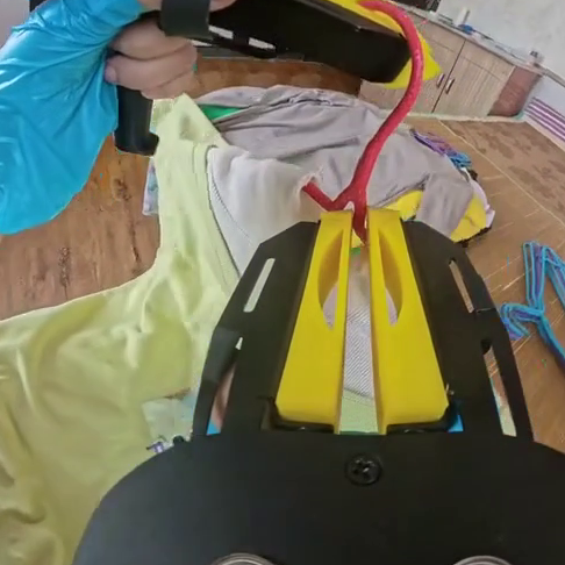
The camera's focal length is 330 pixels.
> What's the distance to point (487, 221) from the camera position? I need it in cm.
71.4cm
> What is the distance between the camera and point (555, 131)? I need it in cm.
145.6cm
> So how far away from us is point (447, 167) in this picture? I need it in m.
0.746m
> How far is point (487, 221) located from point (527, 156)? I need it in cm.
96.7cm
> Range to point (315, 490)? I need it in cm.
4.9cm
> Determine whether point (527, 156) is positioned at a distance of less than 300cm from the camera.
Yes
